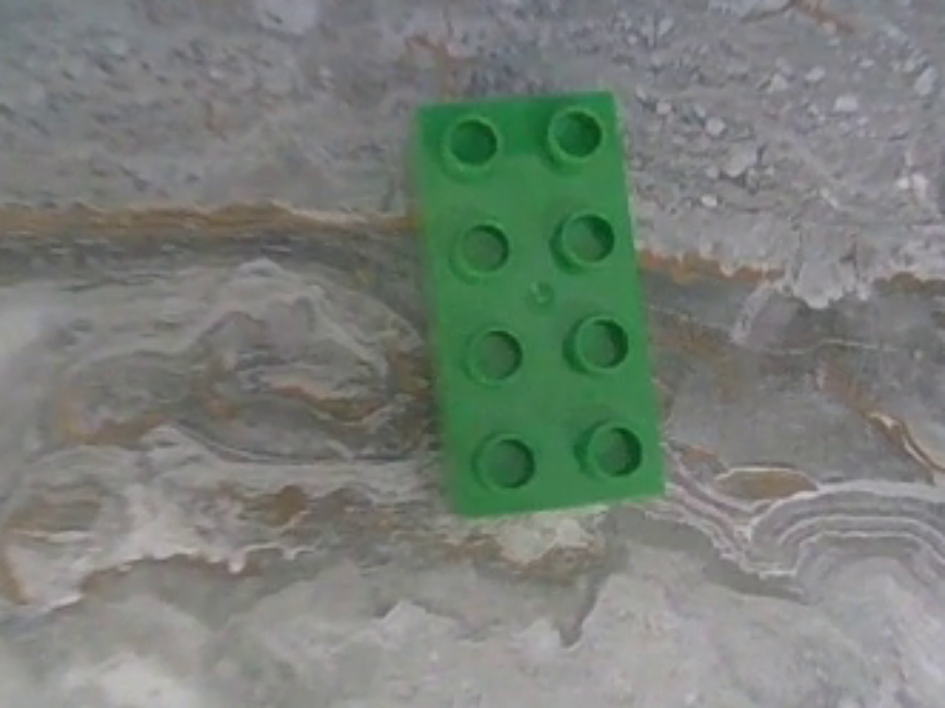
Tip to tip, the loose green brick measures about 0.063 m.
Width-wise, the loose green brick comes in at 0.033 m.
Seen from the camera, the loose green brick lies at a depth of 0.170 m.
